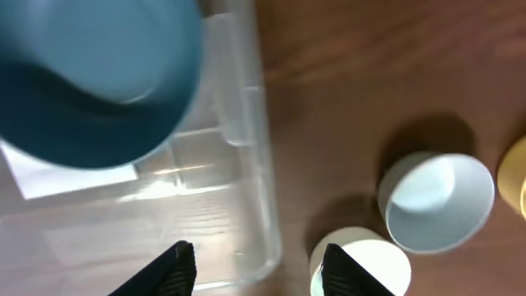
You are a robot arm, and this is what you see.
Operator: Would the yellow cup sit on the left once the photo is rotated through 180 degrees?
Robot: yes
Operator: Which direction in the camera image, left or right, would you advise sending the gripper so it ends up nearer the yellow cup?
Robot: right
